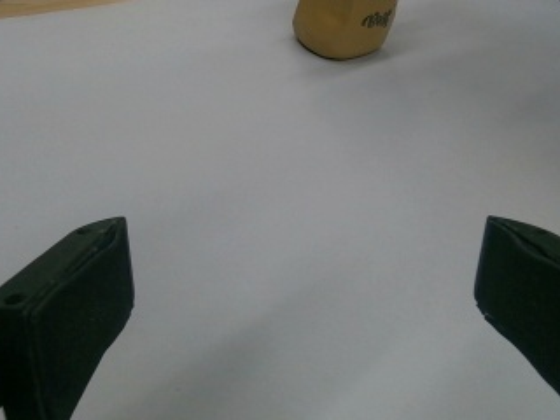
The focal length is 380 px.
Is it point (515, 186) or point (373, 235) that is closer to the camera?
point (373, 235)

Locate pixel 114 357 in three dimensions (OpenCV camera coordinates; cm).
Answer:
(-6.2, 5.5, 13.8)

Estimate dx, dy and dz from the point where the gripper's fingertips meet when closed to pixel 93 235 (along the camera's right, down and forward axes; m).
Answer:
(-0.045, -0.002, -0.034)

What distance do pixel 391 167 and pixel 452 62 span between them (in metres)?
0.179

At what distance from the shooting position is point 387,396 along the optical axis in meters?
0.143

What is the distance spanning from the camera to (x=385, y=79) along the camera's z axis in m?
0.309

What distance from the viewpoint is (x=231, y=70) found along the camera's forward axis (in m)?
0.287

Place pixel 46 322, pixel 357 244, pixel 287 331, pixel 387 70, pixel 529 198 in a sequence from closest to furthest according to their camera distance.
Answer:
pixel 46 322 < pixel 287 331 < pixel 357 244 < pixel 529 198 < pixel 387 70

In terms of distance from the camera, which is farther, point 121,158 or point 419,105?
point 419,105

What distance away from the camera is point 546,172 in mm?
252

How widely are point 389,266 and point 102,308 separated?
0.139 metres

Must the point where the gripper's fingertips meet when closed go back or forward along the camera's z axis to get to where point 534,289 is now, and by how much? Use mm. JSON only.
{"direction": "back", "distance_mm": 36}

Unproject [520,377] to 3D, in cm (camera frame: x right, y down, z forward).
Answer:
(9.6, 6.7, 15.6)

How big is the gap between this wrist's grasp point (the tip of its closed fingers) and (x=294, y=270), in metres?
0.065

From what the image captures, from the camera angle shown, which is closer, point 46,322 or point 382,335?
point 46,322

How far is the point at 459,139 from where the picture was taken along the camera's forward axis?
265 millimetres

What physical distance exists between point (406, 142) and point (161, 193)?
16.1 cm

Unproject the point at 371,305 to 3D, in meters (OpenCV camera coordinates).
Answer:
(0.040, 0.042, 0.168)

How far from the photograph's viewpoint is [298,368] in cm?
14.6

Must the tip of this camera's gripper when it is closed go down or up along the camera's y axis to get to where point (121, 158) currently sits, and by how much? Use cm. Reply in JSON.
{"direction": "up", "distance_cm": 3.7}

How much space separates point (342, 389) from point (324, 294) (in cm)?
4.0

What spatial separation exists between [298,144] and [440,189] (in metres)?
0.088

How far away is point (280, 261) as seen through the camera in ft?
0.582

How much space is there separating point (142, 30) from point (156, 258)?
234mm

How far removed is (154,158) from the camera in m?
0.213

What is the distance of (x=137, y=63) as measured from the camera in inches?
10.93

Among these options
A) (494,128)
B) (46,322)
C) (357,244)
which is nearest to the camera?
(46,322)
